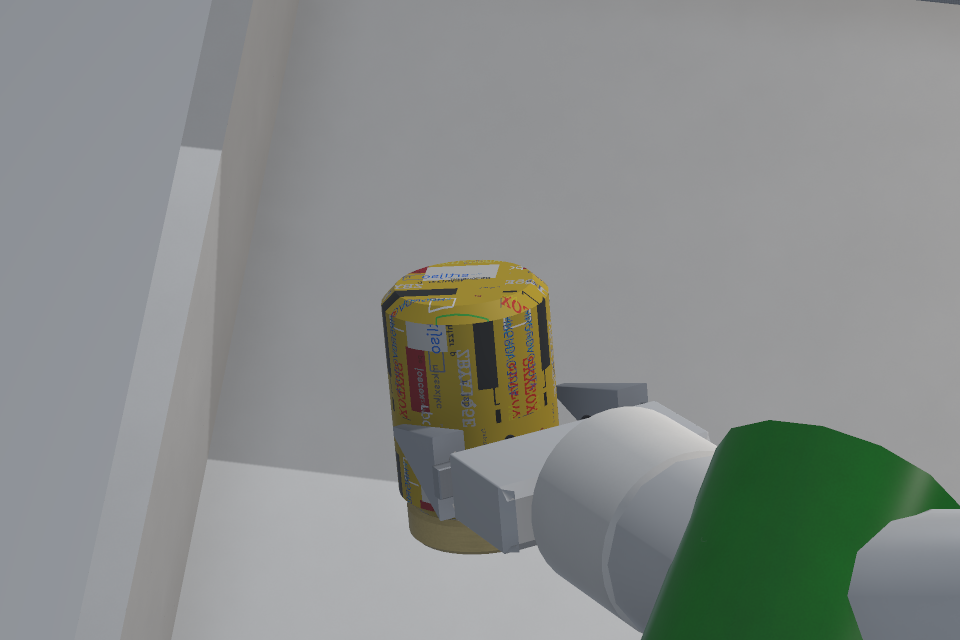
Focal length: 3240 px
> Which is closest to the camera between point column 500, row 402 and point column 15, row 156?
point column 500, row 402
> Compute the depth of the jar at column 467, row 369 in camera coordinates. No need to be exact.
1.3 metres
> between point column 391, row 396 and point column 514, row 234 which is further from camera
point column 514, row 234
> please estimate depth for point column 417, row 438
No need to be exact.
1.3 metres
> Report the depth value at point column 582, row 496. No need to be exact.
1.2 metres
